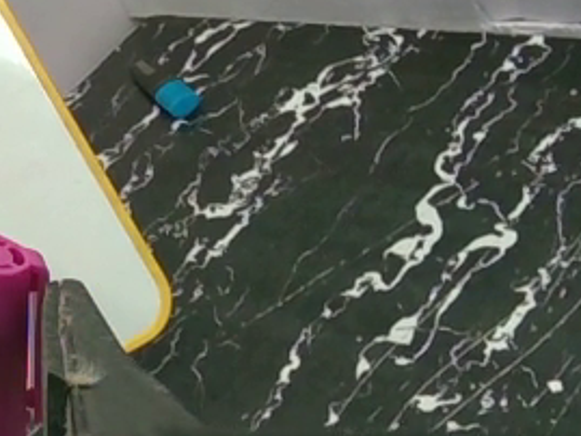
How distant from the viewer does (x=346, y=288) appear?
555 millimetres

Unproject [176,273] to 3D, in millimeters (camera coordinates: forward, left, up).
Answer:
(610, 75, -36)

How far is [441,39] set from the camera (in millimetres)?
707

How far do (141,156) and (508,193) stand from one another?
27.8 cm

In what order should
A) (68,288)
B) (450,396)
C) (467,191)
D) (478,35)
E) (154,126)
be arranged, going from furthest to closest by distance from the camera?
1. (154,126)
2. (478,35)
3. (467,191)
4. (450,396)
5. (68,288)

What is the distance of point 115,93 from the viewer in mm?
806

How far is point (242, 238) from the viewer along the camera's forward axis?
61.4 cm

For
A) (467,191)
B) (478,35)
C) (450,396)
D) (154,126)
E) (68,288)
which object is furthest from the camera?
(154,126)

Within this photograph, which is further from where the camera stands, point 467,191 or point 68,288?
point 467,191

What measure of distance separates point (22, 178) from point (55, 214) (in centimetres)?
2.9

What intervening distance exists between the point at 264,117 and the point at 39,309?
1.900 feet

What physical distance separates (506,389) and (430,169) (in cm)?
17.1

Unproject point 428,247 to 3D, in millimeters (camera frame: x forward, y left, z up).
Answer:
(561, -73, -16)

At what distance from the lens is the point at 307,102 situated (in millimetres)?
704

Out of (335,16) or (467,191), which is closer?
(467,191)

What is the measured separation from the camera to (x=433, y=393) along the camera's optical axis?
48.7cm

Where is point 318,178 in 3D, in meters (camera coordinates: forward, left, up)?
(0.637, -0.015, 0.026)

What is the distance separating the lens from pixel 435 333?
1.689ft

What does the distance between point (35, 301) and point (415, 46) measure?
0.60 metres

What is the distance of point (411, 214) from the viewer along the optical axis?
0.59 meters

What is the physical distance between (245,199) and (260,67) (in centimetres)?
16.0

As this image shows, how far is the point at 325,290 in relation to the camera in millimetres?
560

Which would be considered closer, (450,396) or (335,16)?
(450,396)
